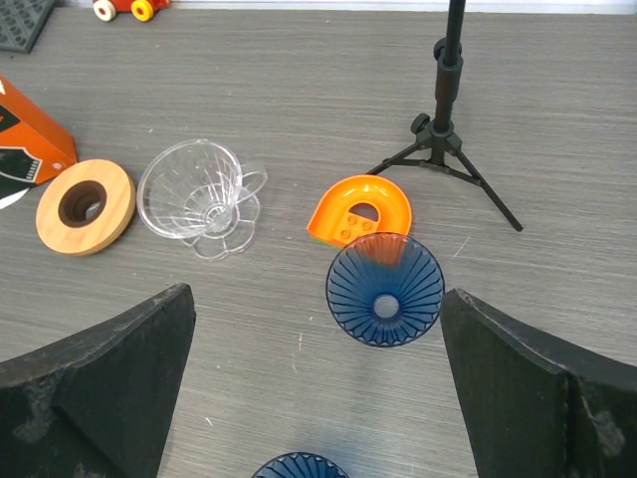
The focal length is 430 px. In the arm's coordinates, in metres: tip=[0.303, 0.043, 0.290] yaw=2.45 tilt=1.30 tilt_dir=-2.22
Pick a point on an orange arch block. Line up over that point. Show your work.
Orange arch block: pixel (337, 226)
Where the gripper would land: (367, 384)
Gap right in the picture ≈ -0.021 m
Gap up in the picture ≈ 0.150 m
Picture right, in the arm's axes = (cos(yaw), sin(yaw)) = (cos(2.45), sin(2.45)) = (-0.770, 0.638)
Picture up, in the arm's axes = (-sin(yaw), cos(yaw)) = (-0.638, -0.770)
Move = gap right * picture right + gap up * picture up = -0.021 * (-0.770, 0.638) + 0.150 * (-0.638, -0.770) = (-0.080, -0.129) m
New position = tip + move = (0.303, 0.043) + (-0.080, -0.129) = (0.223, -0.086) m
Length of the move = sqrt((-0.080)^2 + (-0.129)^2) = 0.152 m
Lined up already (within 0.02 m)? 0.152 >= 0.02, so no
